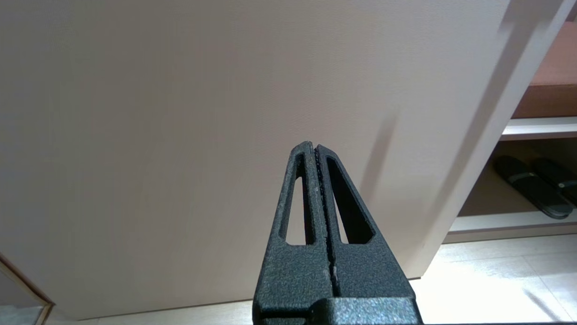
The spot at (191,108) is how far from the camera? Answer in a sentence. -> In this image, the depth of the spot at (191,108) is roughly 43.2 cm.
The spot at (148,260) is how far from the camera? Answer in a sentence. -> In this image, the depth of the spot at (148,260) is roughly 64.3 cm.
The spot at (87,269) is how far from the camera? Answer in a sentence. -> In this image, the depth of the spot at (87,269) is roughly 64.3 cm.
The spot at (59,253) is how far from the camera? Answer in a sentence. -> In this image, the depth of the spot at (59,253) is roughly 60.2 cm.
The spot at (246,170) is how far from the camera? Answer in a sentence. -> In this image, the depth of the spot at (246,170) is roughly 51.9 cm.
The spot at (534,35) is how far from the camera? Answer in a sentence. -> In this image, the depth of the spot at (534,35) is roughly 43.2 cm.
